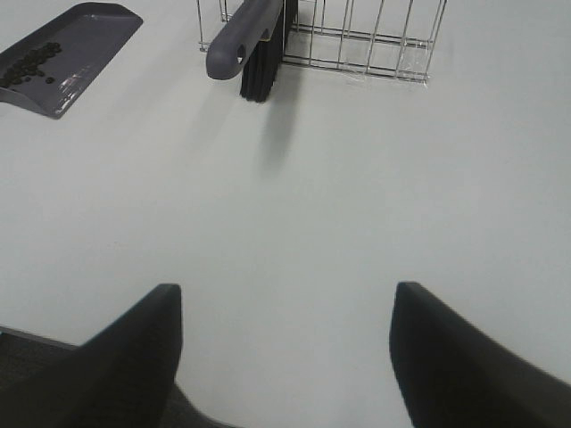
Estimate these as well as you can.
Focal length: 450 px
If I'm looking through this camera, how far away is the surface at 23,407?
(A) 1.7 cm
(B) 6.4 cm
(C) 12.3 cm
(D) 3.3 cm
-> (B)
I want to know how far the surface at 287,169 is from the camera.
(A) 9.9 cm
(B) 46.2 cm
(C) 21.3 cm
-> (B)
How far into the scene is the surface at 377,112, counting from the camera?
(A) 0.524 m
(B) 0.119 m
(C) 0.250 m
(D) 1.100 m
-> (A)
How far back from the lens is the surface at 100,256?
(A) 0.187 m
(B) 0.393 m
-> (B)
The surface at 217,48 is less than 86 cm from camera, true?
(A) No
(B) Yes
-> (B)
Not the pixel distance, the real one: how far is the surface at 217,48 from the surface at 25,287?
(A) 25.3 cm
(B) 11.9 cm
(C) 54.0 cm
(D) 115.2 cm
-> (A)
